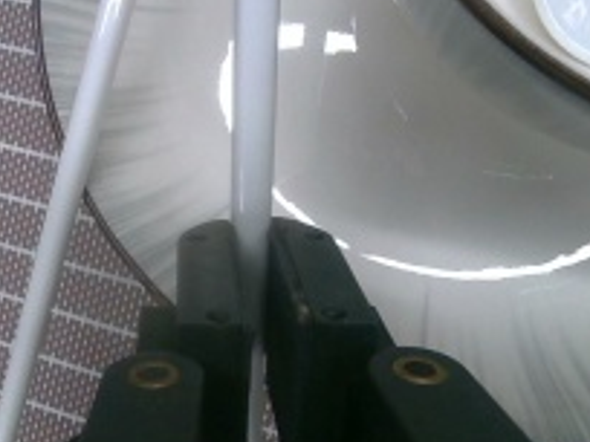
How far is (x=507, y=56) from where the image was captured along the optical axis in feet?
0.264

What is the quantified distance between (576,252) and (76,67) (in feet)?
0.370

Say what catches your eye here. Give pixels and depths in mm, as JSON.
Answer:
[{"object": "bowl", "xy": [449, 212], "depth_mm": 146}, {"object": "chopstick", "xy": [253, 53], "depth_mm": 87}]

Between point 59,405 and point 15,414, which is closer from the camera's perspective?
point 15,414

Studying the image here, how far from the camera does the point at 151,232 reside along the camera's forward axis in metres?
0.128

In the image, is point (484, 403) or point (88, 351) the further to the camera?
point (88, 351)

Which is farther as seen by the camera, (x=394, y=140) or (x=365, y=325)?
(x=394, y=140)

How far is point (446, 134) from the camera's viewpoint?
14.6cm

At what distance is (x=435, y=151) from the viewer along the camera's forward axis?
5.74 inches

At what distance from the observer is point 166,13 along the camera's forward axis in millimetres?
144

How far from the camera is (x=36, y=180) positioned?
0.156m

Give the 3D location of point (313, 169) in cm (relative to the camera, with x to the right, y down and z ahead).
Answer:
(0.4, -1.2, 14.7)

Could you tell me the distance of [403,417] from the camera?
2.55 inches

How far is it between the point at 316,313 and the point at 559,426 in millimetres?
69

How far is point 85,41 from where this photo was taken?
5.14 inches

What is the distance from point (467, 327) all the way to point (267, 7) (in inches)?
3.27

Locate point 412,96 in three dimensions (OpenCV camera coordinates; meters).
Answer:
(0.025, -0.028, 0.146)

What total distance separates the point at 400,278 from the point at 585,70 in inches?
2.11
